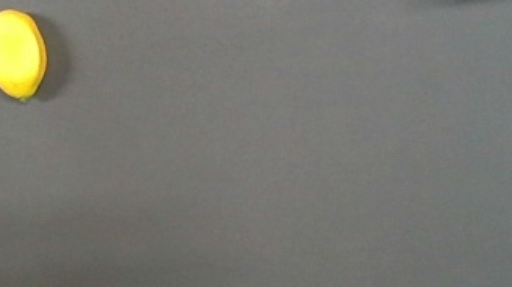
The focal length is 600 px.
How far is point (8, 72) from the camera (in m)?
0.566
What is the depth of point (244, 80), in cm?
60.1
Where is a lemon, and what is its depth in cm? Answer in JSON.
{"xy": [13, 39], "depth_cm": 56.3}
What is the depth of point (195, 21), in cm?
59.4
